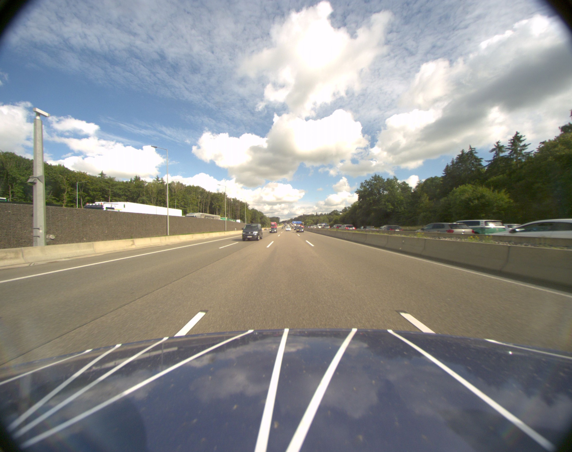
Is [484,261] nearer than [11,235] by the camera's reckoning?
Yes

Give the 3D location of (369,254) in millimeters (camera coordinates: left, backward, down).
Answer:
(-4429, -10786, 1414)

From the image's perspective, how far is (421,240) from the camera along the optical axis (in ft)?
31.6

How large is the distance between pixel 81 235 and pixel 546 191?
2052 inches

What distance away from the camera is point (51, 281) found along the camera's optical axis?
6.92 meters

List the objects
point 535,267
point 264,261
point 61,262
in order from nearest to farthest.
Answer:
1. point 535,267
2. point 264,261
3. point 61,262

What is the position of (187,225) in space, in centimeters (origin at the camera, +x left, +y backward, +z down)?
(1645, -3311, -38)

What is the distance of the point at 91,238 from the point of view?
1701cm

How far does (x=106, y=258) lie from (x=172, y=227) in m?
17.3

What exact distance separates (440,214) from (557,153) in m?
30.8

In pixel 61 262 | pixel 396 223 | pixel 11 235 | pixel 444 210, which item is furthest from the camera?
pixel 396 223

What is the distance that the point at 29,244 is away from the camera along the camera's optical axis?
42.6 ft

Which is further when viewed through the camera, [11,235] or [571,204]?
[571,204]

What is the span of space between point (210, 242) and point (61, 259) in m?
12.0

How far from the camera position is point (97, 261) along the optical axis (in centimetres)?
1121

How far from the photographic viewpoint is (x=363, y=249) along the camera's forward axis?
43.1 ft

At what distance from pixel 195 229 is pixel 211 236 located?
490 centimetres

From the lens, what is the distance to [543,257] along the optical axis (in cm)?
502

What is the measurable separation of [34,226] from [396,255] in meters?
22.4

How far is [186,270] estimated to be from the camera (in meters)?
8.11

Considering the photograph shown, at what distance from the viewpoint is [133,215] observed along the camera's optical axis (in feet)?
70.8

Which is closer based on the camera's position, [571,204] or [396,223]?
[571,204]

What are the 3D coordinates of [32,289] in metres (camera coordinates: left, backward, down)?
(7.61, -6.01, 1.84)
